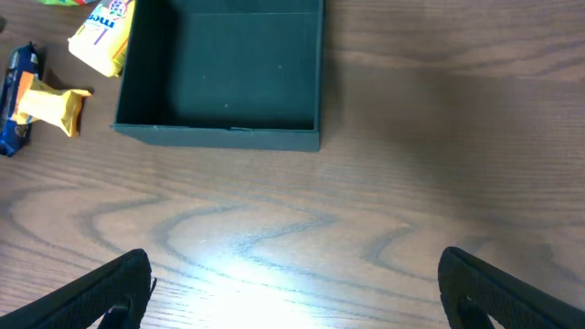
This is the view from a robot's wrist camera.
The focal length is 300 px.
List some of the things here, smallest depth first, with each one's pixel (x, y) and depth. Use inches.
- yellow white snack packet: [101, 41], 13.0 in
- yellow candy wrapper: [61, 109], 13.7 in
- dark green box: [201, 73], 14.5 in

